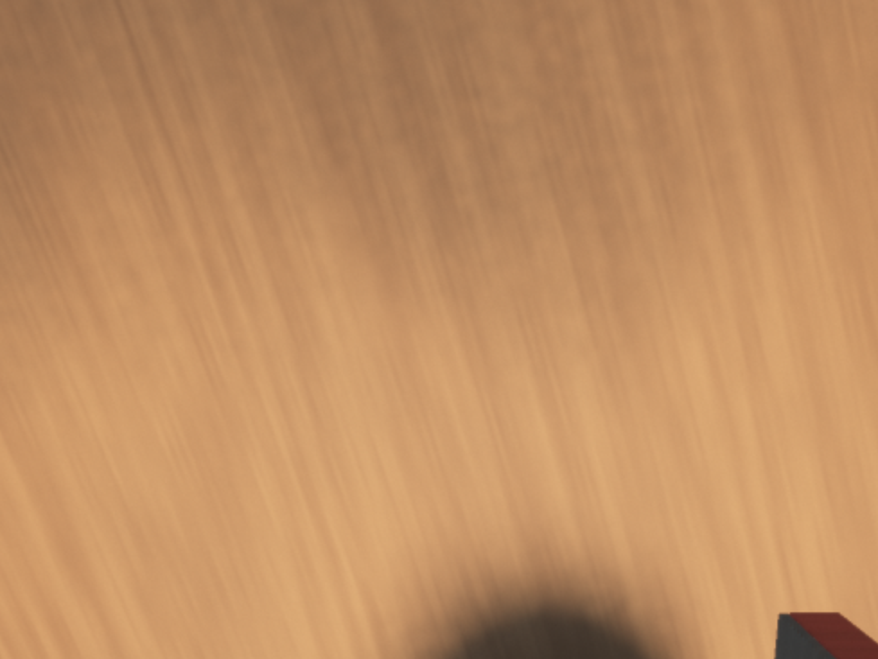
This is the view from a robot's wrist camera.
Measured left/right from the fingertips, the point at (79, 586) sits 6.1 centimetres left.
With the gripper as reference, the point at (510, 534) sits to the right.
The z-distance from the camera to the point at (79, 586) is 18.0 centimetres.
